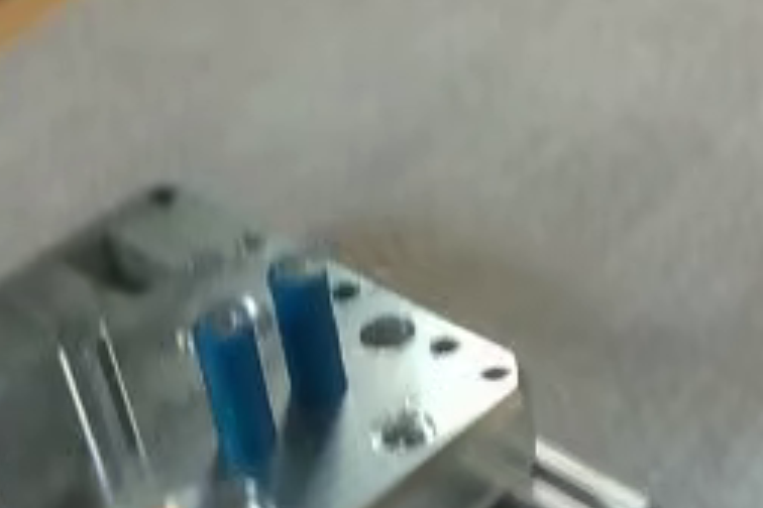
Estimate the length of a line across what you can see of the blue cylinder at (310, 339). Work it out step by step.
Real size ≈ 4.8 cm
Edges: (294, 259), (326, 416)
Apparent size = sqrt((326 - 294)^2 + (416 - 259)^2) = 160 px
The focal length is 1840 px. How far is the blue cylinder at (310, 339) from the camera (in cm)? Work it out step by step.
Depth = focal length * real size / apparent size = 1840 * 4.8 / 160 = 55.2 cm
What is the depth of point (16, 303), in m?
0.61
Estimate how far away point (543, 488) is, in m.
0.57
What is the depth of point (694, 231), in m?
0.69
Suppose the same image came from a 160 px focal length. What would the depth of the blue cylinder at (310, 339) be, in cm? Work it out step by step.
Depth = focal length * real size / apparent size = 160 * 4.8 / 160 = 4.8 cm
